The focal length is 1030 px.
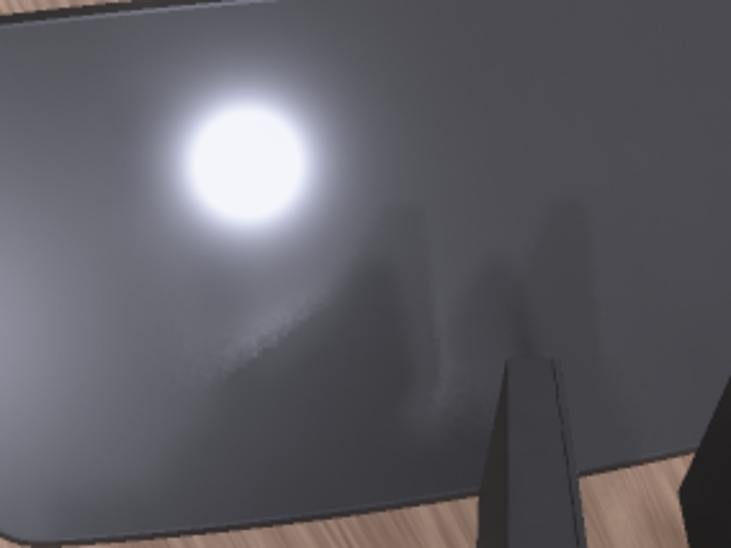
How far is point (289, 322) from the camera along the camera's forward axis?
0.414ft

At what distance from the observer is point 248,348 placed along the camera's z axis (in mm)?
126

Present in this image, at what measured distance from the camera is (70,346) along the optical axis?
12.3cm

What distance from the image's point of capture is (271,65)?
122 mm

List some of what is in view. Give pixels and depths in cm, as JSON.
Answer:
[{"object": "phone", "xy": [407, 230], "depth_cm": 12.7}]
